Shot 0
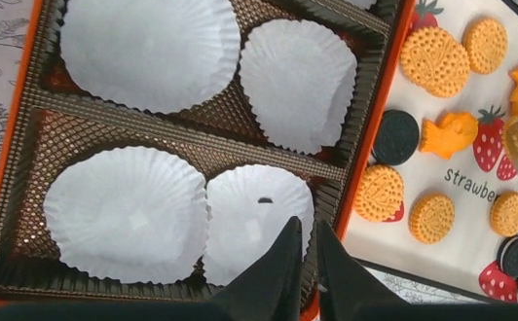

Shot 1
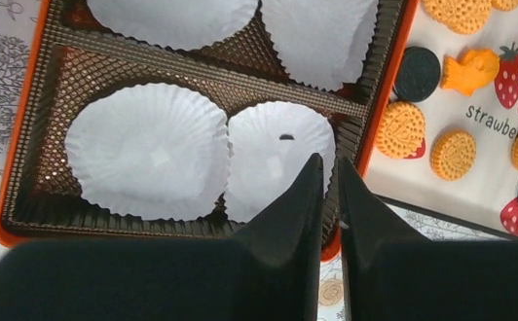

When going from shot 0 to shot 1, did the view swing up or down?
down
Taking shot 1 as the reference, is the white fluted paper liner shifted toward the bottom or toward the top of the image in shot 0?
toward the bottom
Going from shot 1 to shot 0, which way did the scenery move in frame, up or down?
down
